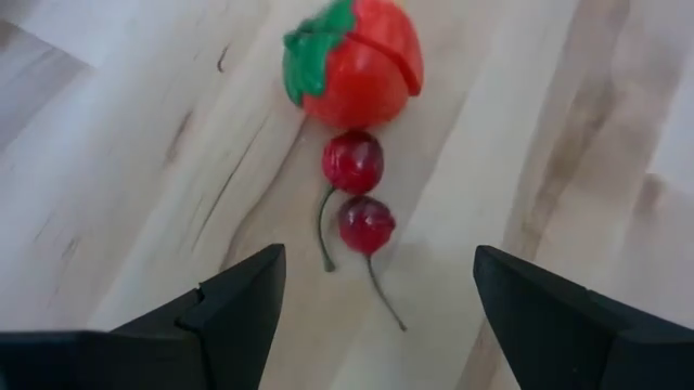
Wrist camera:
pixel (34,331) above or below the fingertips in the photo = below
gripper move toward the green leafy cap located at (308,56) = 2cm to the left / 6cm up / 2cm forward
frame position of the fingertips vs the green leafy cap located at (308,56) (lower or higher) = lower
